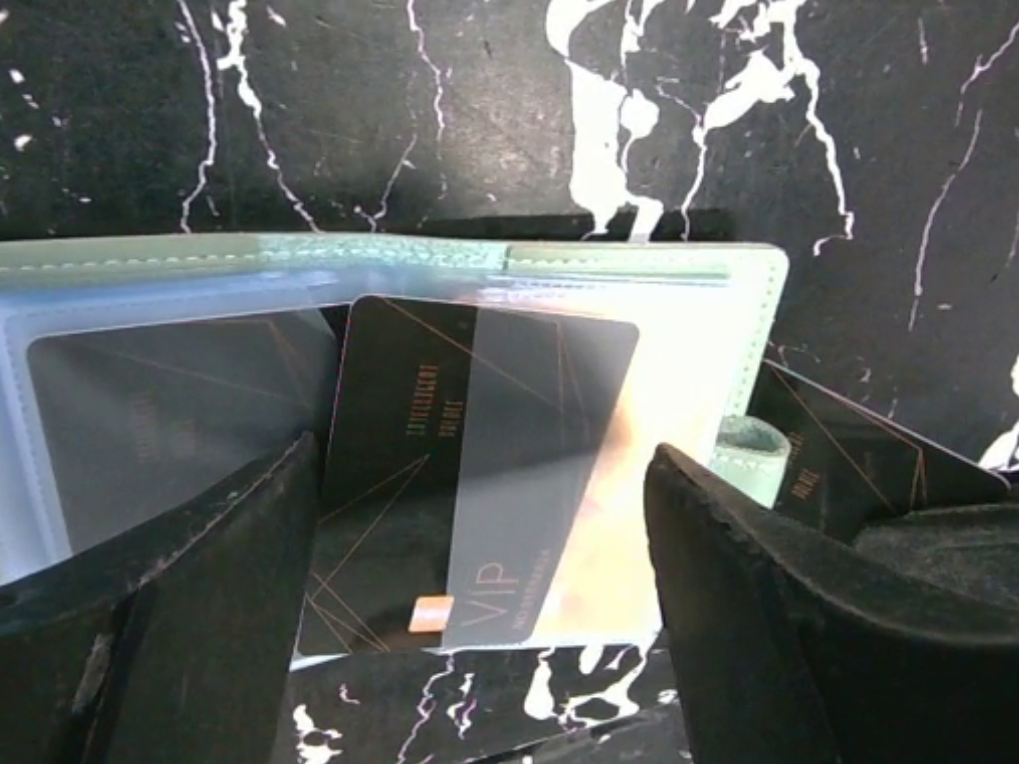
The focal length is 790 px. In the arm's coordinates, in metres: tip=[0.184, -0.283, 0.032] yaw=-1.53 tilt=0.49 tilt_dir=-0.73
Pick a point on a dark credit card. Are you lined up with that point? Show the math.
Dark credit card: pixel (469, 407)
Spot straight below the gripper: (473, 449)
Gap right in the picture ≈ -0.001 m
Gap up in the picture ≈ 0.010 m
Picture right, in the arm's axes = (cos(yaw), sin(yaw)) = (cos(-1.53), sin(-1.53)) = (0.041, -0.999)
Picture up, in the arm's axes = (-sin(yaw), cos(yaw)) = (0.999, 0.041)
Move = gap right × picture right + gap up × picture up = -0.001 × (0.041, -0.999) + 0.010 × (0.999, 0.041) = (0.010, 0.001) m
Target = tip + move = (0.184, -0.283) + (0.010, 0.001) = (0.194, -0.282) m
Distance to move = √(0.010² + 0.001²) = 0.010 m
Lined up (within 0.02 m)? 0.010 < 0.02, so yes
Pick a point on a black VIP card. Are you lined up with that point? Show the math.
Black VIP card: pixel (151, 411)
Spot straight below the gripper: (473, 449)
Gap right in the picture ≈ -0.055 m
Gap up in the picture ≈ 0.016 m
Picture right, in the arm's axes = (cos(yaw), sin(yaw)) = (cos(-1.53), sin(-1.53)) = (0.041, -0.999)
Picture up, in the arm's axes = (-sin(yaw), cos(yaw)) = (0.999, 0.041)
Move = gap right × picture right + gap up × picture up = -0.055 × (0.041, -0.999) + 0.016 × (0.999, 0.041) = (0.014, 0.056) m
Target = tip + move = (0.184, -0.283) + (0.014, 0.056) = (0.198, -0.227) m
Distance to move = √(0.014² + 0.056²) = 0.058 m
Lined up (within 0.02 m)? 0.058 ≥ 0.02, so no
